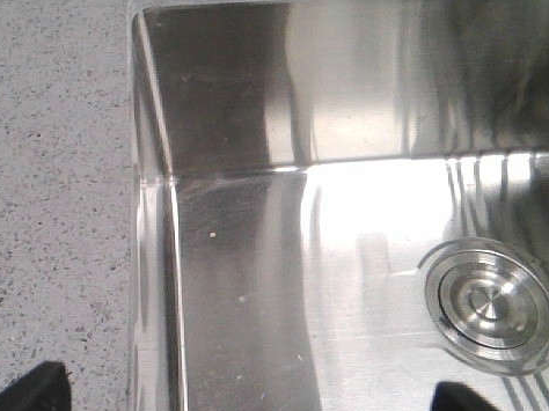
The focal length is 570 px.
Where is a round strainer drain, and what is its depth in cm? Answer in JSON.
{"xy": [488, 301], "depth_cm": 50.8}
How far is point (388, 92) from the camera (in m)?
0.507
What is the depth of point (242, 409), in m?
0.447
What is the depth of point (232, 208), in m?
0.545
